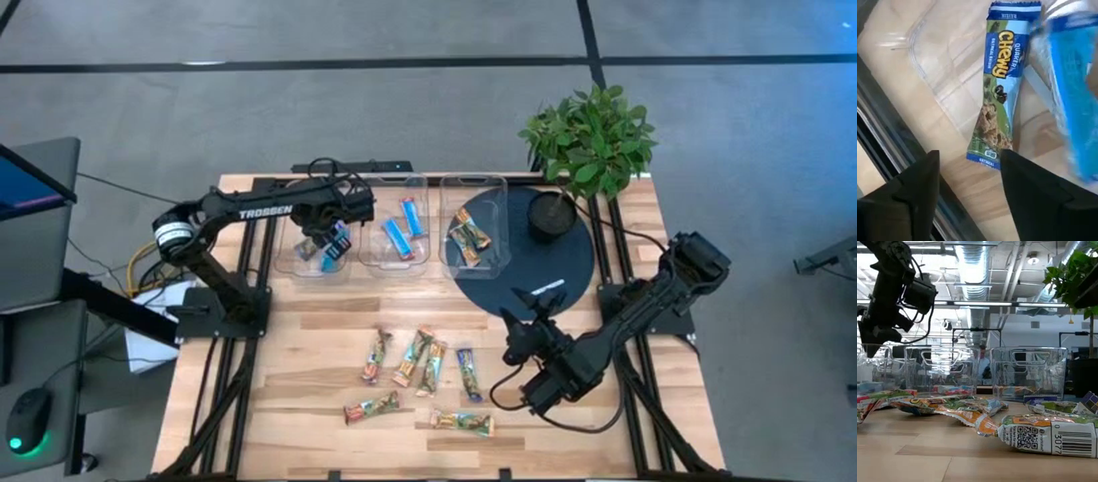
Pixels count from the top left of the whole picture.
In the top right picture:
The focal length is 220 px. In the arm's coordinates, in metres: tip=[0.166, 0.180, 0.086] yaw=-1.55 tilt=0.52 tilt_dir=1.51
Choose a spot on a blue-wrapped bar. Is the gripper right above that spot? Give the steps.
Blue-wrapped bar: at (1084, 100)
Spot straight below the gripper: (1013, 119)
Gap right in the picture ≈ 0.046 m
Gap up in the picture ≈ 0.022 m
Picture right, in the arm's axes = (cos(yaw), sin(yaw)) = (cos(-1.55), sin(-1.55)) = (0.021, -1.000)
Picture up, in the arm's axes = (-sin(yaw), cos(yaw)) = (1.000, 0.021)
Move = gap right × picture right + gap up × picture up = 0.046 × (0.021, -1.000) + 0.022 × (1.000, 0.021) = (0.023, -0.046) m
New position = tip + move = (0.166, 0.180) + (0.023, -0.046) = (0.189, 0.134) m
Distance to move = √(0.023² + (-0.046)²) = 0.051 m
Lined up (within 0.02 m)? 0.051 ≥ 0.02, so no
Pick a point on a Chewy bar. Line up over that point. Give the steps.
Chewy bar: at (999, 79)
Spot straight below the gripper: (1013, 119)
Gap right in the picture ≈ -0.012 m
Gap up in the picture ≈ 0.031 m
Picture right, in the arm's axes = (cos(yaw), sin(yaw)) = (cos(-1.55), sin(-1.55)) = (0.021, -1.000)
Picture up, in the arm's axes = (-sin(yaw), cos(yaw)) = (1.000, 0.021)
Move = gap right × picture right + gap up × picture up = -0.012 × (0.021, -1.000) + 0.031 × (1.000, 0.021) = (0.031, 0.013) m
New position = tip + move = (0.166, 0.180) + (0.031, 0.013) = (0.197, 0.193) m
Distance to move = √(0.031² + 0.013²) = 0.034 m
Lined up before the move (within 0.02 m)? 0.034 ≥ 0.02, so no
